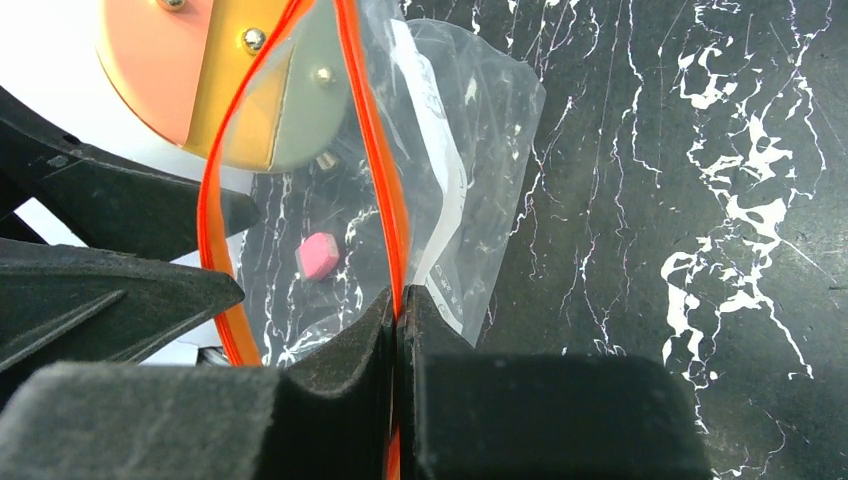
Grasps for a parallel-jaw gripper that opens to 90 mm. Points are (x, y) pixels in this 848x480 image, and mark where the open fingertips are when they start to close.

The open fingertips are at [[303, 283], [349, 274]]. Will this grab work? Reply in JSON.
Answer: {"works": false, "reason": "slips"}

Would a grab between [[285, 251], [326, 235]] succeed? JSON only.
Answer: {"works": false, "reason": "slips"}

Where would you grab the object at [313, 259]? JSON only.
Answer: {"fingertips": [[319, 292], [327, 232]]}

